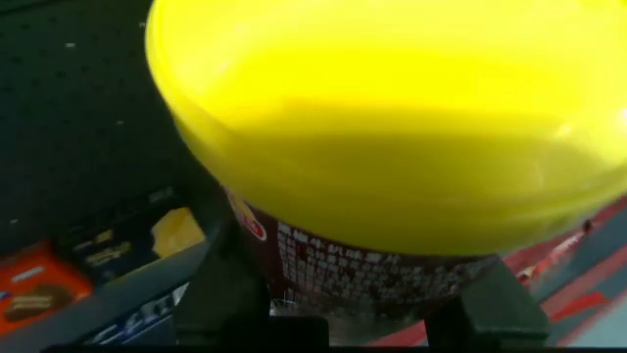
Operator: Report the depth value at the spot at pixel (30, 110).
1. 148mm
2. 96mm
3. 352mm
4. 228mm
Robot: 3.
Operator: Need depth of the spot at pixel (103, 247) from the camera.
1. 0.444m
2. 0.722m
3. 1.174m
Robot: 1.
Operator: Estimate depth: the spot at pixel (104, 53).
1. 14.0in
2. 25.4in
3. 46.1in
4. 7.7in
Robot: 1.
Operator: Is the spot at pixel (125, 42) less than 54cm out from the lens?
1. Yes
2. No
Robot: 1.
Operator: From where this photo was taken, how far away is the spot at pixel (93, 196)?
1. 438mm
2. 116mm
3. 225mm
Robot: 1.
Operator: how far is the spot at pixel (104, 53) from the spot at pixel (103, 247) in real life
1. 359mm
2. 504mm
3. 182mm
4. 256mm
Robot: 4.
